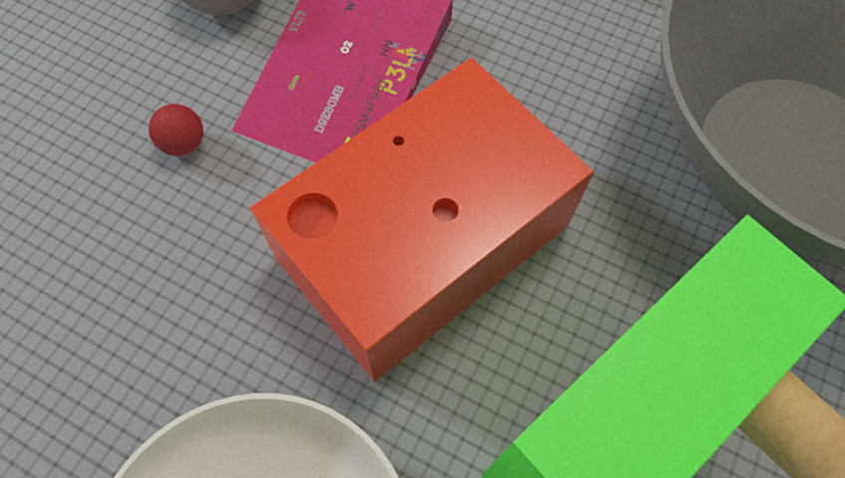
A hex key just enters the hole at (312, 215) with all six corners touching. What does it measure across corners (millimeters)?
23 mm
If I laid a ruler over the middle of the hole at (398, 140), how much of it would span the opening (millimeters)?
6 mm
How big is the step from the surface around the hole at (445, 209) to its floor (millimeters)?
9 mm
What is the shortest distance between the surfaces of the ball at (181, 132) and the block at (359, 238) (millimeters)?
76 mm
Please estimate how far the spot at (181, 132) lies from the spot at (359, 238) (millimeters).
131 mm
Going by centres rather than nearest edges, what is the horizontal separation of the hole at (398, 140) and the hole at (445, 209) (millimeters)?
42 mm
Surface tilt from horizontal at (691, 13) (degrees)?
63°
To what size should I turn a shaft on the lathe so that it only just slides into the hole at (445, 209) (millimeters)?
12 mm
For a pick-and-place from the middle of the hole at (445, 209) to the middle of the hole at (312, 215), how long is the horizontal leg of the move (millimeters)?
59 mm
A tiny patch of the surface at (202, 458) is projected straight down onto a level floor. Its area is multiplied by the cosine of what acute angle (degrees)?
38°
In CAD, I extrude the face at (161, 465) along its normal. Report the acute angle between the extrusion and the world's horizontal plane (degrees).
33°
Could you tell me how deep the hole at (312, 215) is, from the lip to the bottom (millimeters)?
8 mm
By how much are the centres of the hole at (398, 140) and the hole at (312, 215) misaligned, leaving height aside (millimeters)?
54 mm
